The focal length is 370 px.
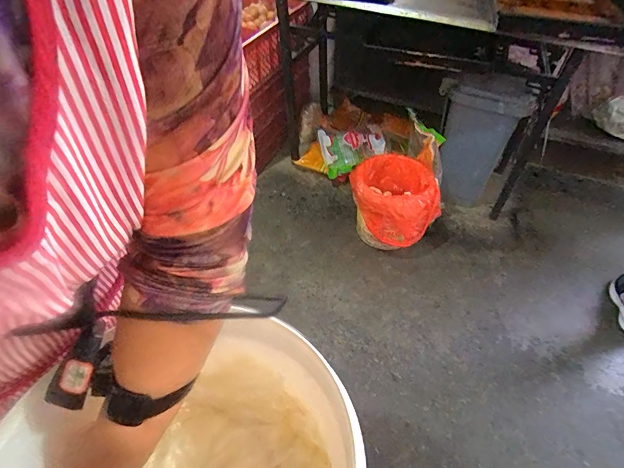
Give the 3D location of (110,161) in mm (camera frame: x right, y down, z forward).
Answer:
(-106, -37, 208)

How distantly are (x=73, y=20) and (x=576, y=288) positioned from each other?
167.3 centimetres

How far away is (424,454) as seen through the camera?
926 mm

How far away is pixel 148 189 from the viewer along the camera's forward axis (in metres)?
0.23

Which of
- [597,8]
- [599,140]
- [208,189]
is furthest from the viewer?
[599,140]

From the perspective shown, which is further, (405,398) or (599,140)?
(599,140)

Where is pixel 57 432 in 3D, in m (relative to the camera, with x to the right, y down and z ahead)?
(-0.251, 0.198, 0.375)

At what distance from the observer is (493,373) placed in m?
1.06

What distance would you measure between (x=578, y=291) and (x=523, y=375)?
52.2 centimetres

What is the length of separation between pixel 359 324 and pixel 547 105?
997 millimetres

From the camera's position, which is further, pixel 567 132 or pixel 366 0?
pixel 567 132

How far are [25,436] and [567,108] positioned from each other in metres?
2.33

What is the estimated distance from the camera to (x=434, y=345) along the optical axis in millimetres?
1141

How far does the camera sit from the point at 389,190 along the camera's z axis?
1477 millimetres

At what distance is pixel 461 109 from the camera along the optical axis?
1362 mm

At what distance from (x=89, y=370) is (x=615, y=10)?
1.55 metres

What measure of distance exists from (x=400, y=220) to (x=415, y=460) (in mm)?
733

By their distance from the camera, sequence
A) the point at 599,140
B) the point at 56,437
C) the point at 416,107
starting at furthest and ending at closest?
the point at 599,140, the point at 416,107, the point at 56,437

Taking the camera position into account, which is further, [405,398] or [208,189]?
[405,398]

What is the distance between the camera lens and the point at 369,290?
1296 millimetres

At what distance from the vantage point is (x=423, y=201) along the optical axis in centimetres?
125.8

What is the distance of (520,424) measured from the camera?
0.96 meters

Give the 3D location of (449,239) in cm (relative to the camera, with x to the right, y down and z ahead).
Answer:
(57.2, 2.5, 148.1)
